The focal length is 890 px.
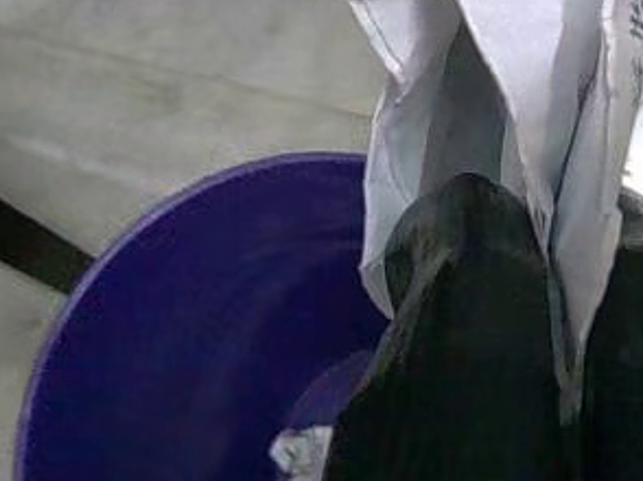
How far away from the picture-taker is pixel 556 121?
8.5cm

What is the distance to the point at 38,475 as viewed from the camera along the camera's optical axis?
428 millimetres

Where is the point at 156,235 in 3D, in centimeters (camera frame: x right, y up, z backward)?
(-7.9, 0.3, -45.2)

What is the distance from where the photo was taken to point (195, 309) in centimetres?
51.7

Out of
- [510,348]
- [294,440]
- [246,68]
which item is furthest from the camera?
[246,68]

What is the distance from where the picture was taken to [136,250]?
449 mm

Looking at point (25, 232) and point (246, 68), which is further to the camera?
point (246, 68)

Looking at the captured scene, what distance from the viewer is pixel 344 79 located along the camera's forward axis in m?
0.780

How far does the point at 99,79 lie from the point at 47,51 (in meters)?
0.062

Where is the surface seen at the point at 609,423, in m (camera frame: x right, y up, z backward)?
(0.020, -0.013, -0.061)

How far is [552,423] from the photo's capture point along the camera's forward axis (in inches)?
2.40

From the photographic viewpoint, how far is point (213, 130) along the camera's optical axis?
794mm

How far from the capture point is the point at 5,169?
82.7cm

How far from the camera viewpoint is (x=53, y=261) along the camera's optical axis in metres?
0.726

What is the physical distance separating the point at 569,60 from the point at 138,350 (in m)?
0.430

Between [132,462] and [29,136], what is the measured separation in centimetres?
41.9

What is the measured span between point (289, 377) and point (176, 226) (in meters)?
0.225

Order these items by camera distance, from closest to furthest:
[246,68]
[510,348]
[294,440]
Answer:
1. [510,348]
2. [294,440]
3. [246,68]

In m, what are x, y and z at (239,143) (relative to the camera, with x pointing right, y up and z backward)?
(-0.069, 0.085, -0.785)

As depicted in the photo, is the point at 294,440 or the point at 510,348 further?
the point at 294,440

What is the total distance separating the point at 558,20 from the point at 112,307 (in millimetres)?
396

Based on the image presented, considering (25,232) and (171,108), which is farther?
(171,108)
